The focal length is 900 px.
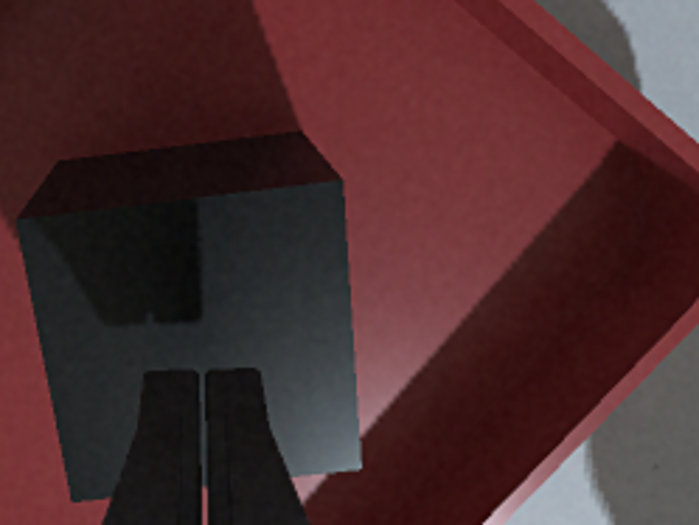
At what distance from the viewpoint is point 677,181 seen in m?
0.189

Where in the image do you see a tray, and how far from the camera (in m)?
(141, 37), 0.176 m

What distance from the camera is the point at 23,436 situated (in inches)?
7.70

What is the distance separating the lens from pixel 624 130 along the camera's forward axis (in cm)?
18.7

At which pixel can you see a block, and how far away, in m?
(195, 293), 0.141 m

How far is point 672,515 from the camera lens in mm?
235

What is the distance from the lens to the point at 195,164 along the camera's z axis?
163 mm

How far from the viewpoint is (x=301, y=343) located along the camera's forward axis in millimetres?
146

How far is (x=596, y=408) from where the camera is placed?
18.6cm
